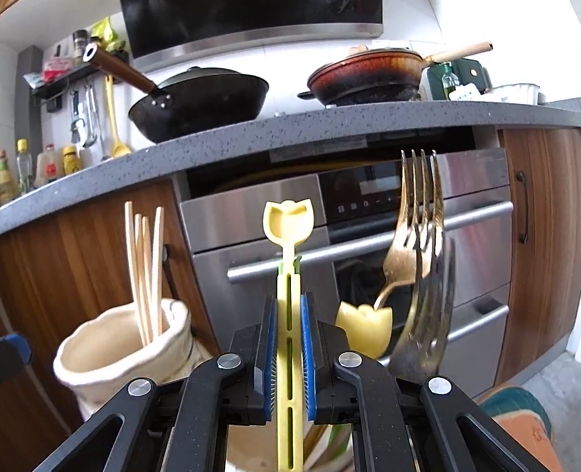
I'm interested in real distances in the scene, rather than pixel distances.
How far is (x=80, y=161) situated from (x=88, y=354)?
98.7 cm

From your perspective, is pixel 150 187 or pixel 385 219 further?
pixel 385 219

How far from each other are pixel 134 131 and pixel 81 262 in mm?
653

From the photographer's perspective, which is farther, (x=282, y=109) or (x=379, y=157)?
(x=282, y=109)

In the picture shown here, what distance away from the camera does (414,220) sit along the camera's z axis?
4.70 inches

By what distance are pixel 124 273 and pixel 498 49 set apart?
1256 millimetres

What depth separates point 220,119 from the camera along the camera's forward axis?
606mm

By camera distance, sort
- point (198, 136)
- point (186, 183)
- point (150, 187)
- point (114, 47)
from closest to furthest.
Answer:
point (198, 136)
point (150, 187)
point (186, 183)
point (114, 47)

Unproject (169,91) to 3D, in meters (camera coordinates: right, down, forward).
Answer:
(-0.241, -0.285, 0.491)

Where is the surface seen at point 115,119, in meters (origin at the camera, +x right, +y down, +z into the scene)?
(-0.593, -0.392, 0.803)

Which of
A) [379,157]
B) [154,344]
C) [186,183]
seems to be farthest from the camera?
[379,157]

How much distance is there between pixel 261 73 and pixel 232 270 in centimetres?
79.1

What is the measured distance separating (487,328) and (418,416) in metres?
0.598

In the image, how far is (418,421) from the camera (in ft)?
0.204

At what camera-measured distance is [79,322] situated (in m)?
0.393

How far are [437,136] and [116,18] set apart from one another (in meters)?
1.135

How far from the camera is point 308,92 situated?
2.522 ft

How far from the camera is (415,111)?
37.5 cm

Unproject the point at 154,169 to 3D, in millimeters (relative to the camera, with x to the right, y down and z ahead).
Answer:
(-178, -86, 345)

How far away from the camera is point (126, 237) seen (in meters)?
0.382

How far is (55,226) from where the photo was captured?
36.0 cm

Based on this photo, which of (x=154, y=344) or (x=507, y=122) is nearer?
(x=154, y=344)

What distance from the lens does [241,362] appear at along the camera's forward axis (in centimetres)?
7.7
